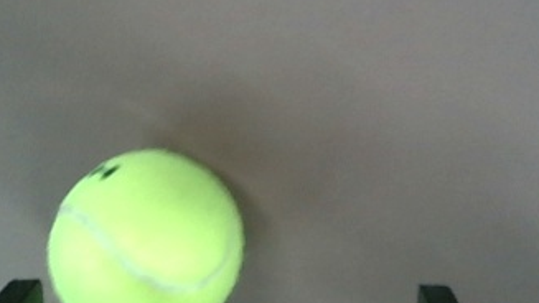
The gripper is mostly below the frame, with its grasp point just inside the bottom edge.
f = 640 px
From fingertips to the tennis ball at [147, 233], what's the distance in cm? -> about 4.3 cm
